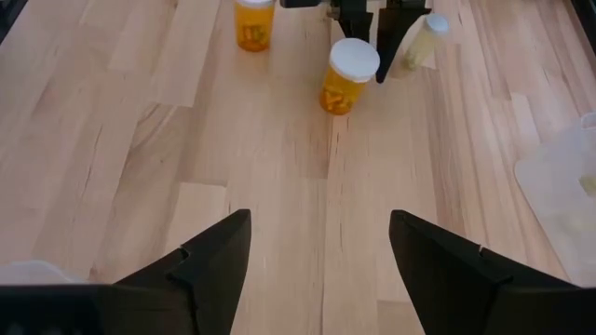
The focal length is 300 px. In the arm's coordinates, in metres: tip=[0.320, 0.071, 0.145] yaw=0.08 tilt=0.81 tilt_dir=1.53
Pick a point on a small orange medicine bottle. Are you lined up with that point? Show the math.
Small orange medicine bottle: pixel (355, 60)
Spot straight below the gripper: (284, 273)
Offset right in the picture ~ 0.053 m
Offset up in the picture ~ 0.175 m
Picture right, in the arm's axes = (cos(yaw), sin(yaw)) = (cos(0.08), sin(0.08)) = (0.997, 0.080)
Picture up, in the arm's axes = (-sin(yaw), cos(yaw)) = (-0.080, 0.997)
Move = offset right * picture right + offset up * picture up = 0.053 * (0.997, 0.080) + 0.175 * (-0.080, 0.997) = (0.039, 0.179) m
Goal = tip + move = (0.320, 0.071) + (0.039, 0.179) = (0.359, 0.250) m
Length of the move = sqrt(0.039**2 + 0.179**2) = 0.183 m
Lined up (within 0.02 m)? 0.183 >= 0.02, so no
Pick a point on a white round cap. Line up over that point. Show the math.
White round cap: pixel (435, 21)
Spot straight below the gripper: (284, 273)
Offset right in the picture ~ 0.146 m
Offset up in the picture ~ 0.246 m
Picture right, in the arm's axes = (cos(yaw), sin(yaw)) = (cos(0.08), sin(0.08)) = (0.997, 0.080)
Picture up, in the arm's axes = (-sin(yaw), cos(yaw)) = (-0.080, 0.997)
Move = offset right * picture right + offset up * picture up = 0.146 * (0.997, 0.080) + 0.246 * (-0.080, 0.997) = (0.126, 0.257) m
Goal = tip + move = (0.320, 0.071) + (0.126, 0.257) = (0.446, 0.328) m
Length of the move = sqrt(0.126**2 + 0.257**2) = 0.286 m
Lined up to begin with (within 0.02 m)? 0.286 >= 0.02, so no
